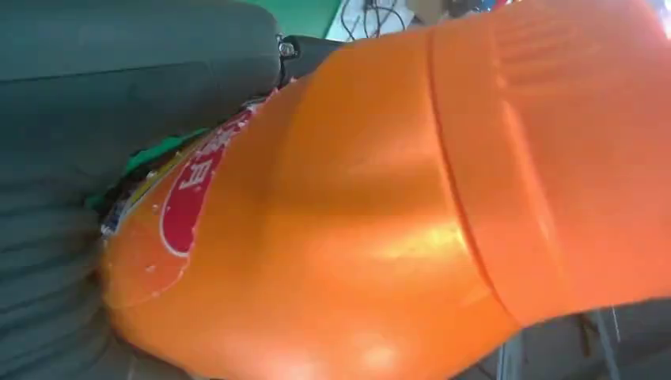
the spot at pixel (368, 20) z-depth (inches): 34
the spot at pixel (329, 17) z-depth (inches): 27
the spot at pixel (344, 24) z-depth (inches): 30
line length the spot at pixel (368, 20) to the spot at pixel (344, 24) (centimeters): 14
